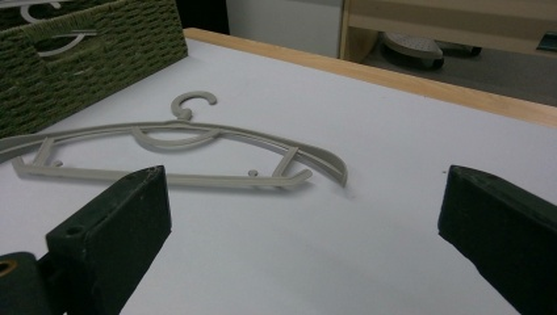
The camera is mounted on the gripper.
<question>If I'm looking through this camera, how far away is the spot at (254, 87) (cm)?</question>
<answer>44.6 cm or so.</answer>
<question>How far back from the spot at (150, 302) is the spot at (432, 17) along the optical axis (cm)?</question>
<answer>Looks like 101.0 cm.</answer>
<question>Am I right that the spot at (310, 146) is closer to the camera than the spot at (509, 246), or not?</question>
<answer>No</answer>
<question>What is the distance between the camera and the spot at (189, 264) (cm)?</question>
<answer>About 23.6 cm from the camera.</answer>
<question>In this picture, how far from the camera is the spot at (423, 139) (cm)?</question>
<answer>33.5 cm, roughly.</answer>
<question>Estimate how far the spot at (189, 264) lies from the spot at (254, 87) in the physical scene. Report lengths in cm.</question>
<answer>Somewhere around 29.1 cm.</answer>
